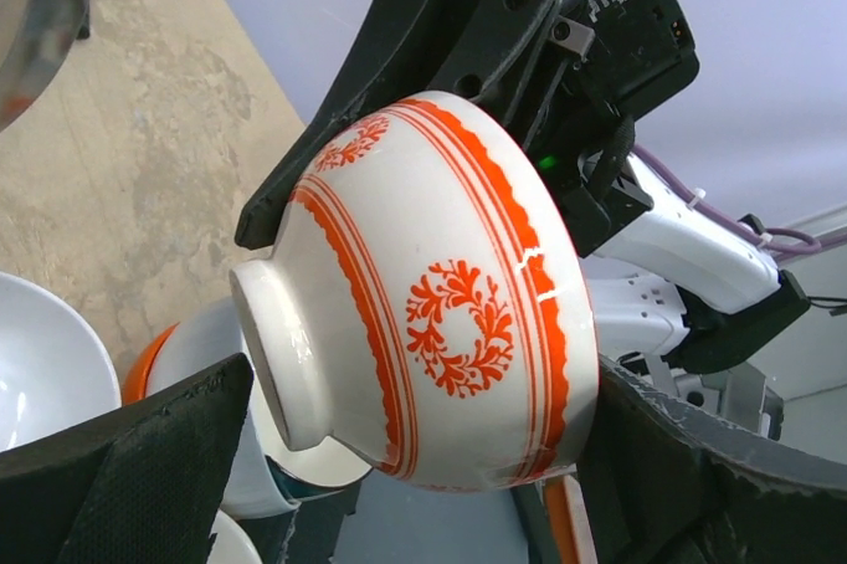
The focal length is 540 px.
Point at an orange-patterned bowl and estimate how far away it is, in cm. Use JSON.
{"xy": [412, 303], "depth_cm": 10.5}
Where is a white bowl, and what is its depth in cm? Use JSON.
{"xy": [10, 372], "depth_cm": 23.8}
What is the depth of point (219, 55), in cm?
52.6
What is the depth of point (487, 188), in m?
0.11
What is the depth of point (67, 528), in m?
0.07
